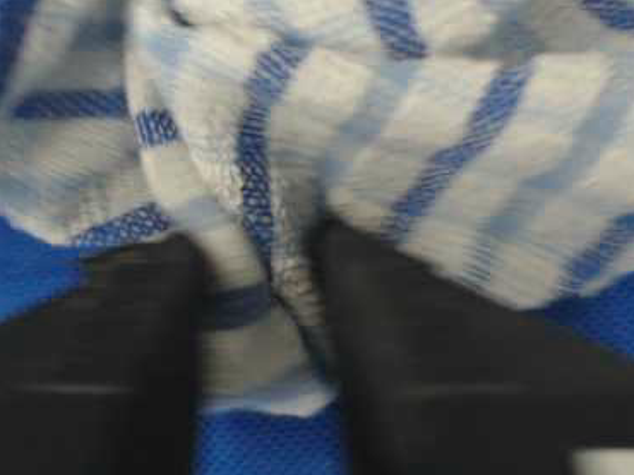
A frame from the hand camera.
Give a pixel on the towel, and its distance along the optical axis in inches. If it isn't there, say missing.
column 444, row 69, 5 inches
